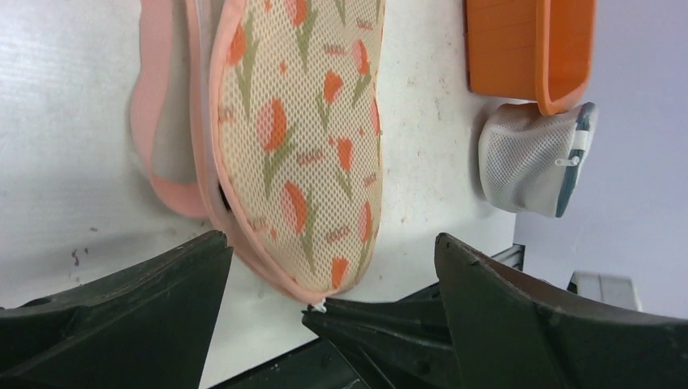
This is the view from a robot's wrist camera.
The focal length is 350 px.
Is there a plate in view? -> no
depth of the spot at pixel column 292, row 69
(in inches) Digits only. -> 7.9
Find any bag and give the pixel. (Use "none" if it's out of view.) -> column 300, row 138
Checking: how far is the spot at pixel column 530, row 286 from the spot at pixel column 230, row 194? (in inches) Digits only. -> 5.3
